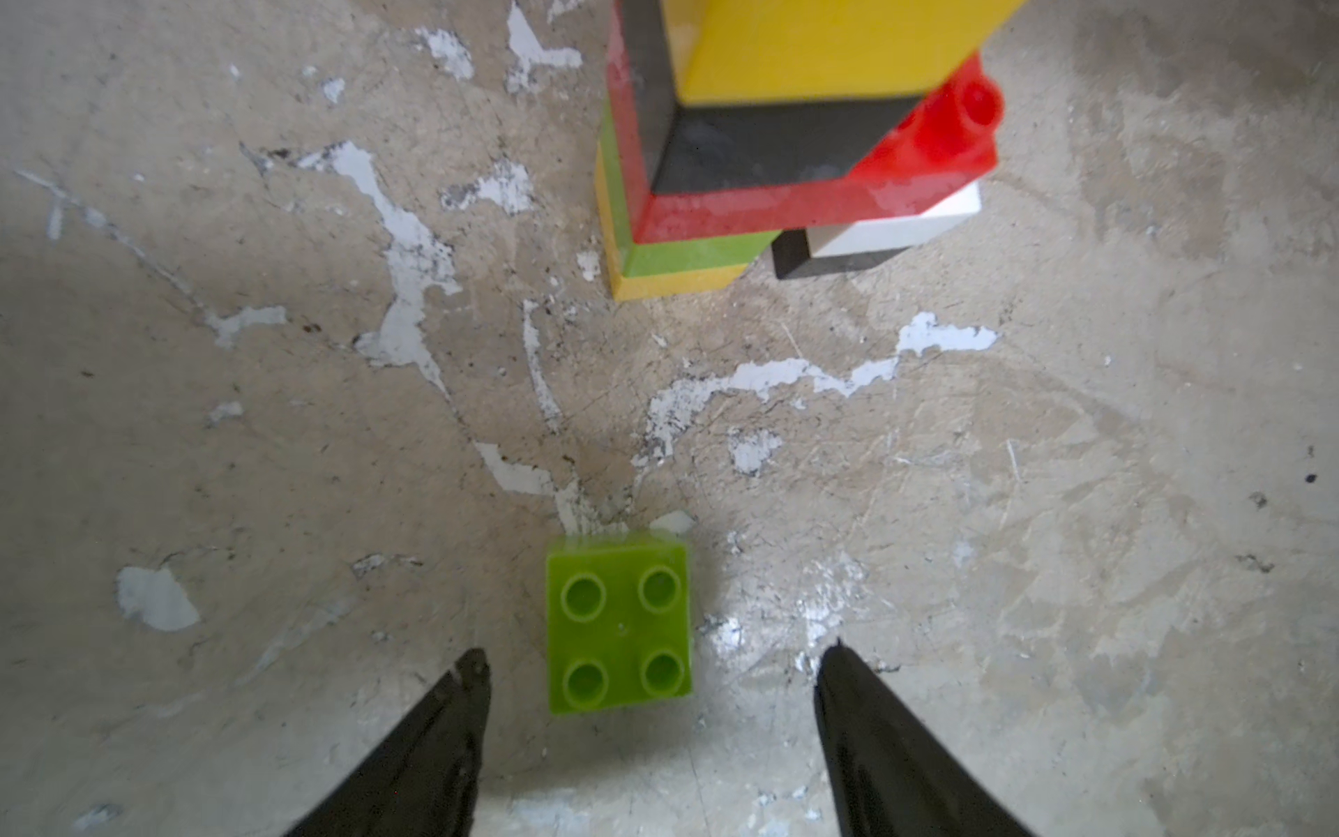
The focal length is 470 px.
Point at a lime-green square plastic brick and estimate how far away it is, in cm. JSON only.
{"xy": [618, 622], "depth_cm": 10.2}
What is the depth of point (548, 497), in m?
0.120
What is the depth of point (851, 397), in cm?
13.9
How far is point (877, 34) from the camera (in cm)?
4.5
